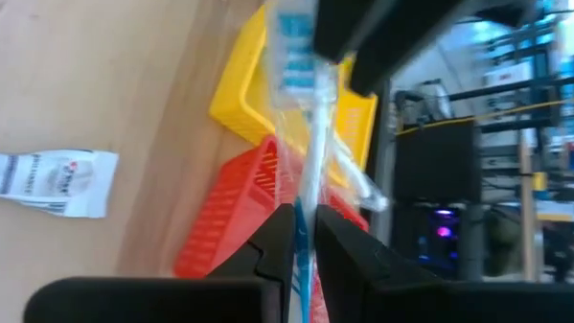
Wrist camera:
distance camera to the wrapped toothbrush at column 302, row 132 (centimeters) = 11.5
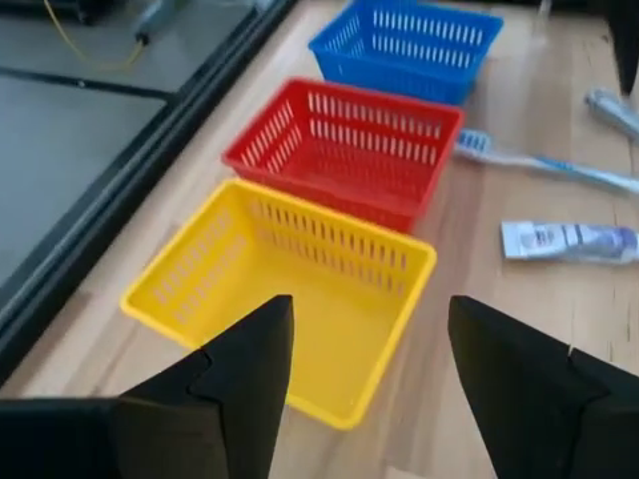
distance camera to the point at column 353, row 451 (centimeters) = 23.8
